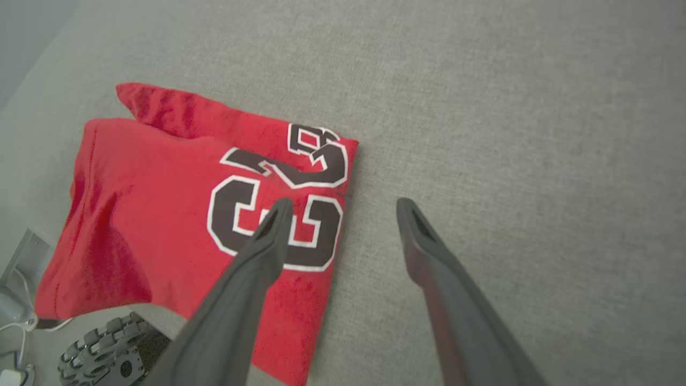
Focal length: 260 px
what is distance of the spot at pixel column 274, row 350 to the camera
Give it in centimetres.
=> Roughly 15.7 cm
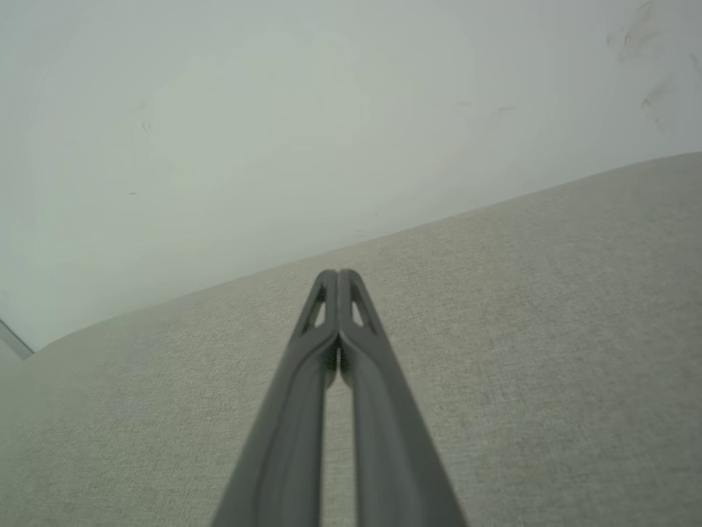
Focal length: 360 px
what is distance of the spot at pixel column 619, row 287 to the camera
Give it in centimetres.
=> Roughly 25.4 cm
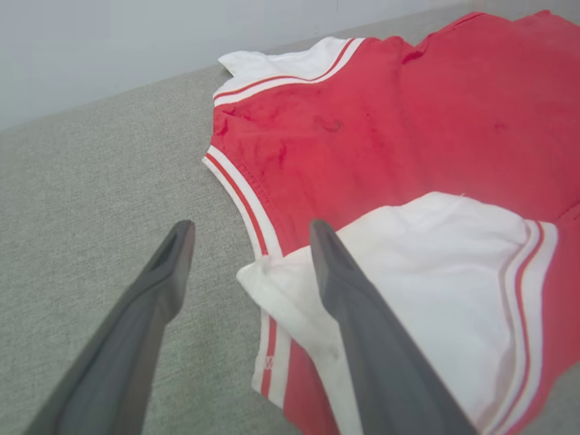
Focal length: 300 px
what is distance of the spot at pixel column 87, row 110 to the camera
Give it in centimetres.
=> Roughly 29.9 cm
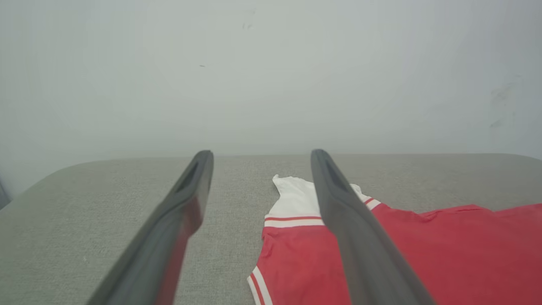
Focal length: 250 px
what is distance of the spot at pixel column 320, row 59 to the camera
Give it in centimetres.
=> Roughly 59.5 cm
